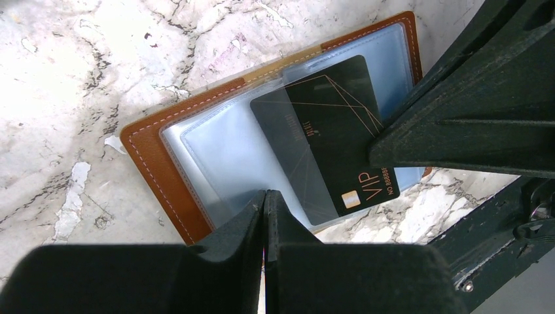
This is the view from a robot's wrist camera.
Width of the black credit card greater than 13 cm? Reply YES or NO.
NO

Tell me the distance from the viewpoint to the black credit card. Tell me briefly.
From where the picture was taken, the black credit card is about 13.5 cm away.

